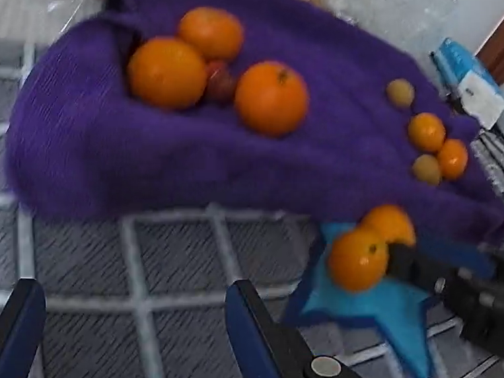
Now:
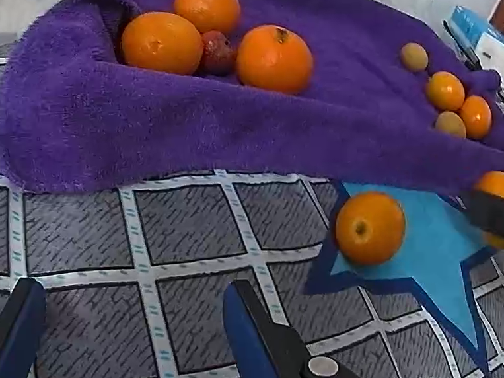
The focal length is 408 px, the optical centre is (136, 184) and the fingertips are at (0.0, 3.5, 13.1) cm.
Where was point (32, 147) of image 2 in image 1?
[42, 175]
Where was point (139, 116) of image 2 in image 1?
[145, 153]
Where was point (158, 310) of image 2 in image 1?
[152, 337]
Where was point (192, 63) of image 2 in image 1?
[195, 95]
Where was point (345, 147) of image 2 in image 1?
[328, 192]
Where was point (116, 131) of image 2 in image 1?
[122, 164]
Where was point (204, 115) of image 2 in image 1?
[204, 156]
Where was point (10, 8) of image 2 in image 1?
[18, 11]
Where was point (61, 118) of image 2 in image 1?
[71, 148]
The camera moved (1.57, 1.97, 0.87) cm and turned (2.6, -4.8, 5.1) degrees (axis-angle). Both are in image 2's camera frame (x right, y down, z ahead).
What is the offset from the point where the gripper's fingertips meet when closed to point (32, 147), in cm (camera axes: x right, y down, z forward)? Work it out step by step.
Match in image 1: (42, 175)
Lens distortion: small
Without the rotation = (42, 175) rotated by (-2.6, 4.8, -5.1) degrees = (78, 200)
Shift in y = 200 - 147 = 53 px
Pixels from centre = 200 - 184 = 16 px
Depth = (focal length · move down - pixels from centre · move ahead) / shift = (408 · 1.97 - 16 · 0.87) / 53 = (803.76 - 13.92) / 53 = 789.84 / 53 = 14.9 cm
Right of the camera = (x - centre x) · depth / focal length = (32 - 136) · 14.9 / 408 = -3.8 cm
Down from the camera = (y - centre y) · depth / focal length = (147 - 184) · 14.9 / 408 = -1.4 cm
Offset = (right, down, depth) - fingertips = (-3.8, -1.4, 14.9) - (0.0, 3.5, 13.1) = (-3.8, -4.9, 1.8) cm
Would the fingertips close on that exact spot? no
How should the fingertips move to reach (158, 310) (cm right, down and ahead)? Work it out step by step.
Match in image 1: (152, 337)
Lens distortion: too large to triangulate
Depth by eye ≈ 12.7 cm
Right of the camera ≈ 0.7 cm
Down from the camera ≈ 4.1 cm
Offset = (right, down, depth) - fingertips = (0.7, 4.1, 12.7) - (0.0, 3.5, 13.1) = (0.7, 0.6, -0.4) cm
Would the fingertips close on that exact spot? yes
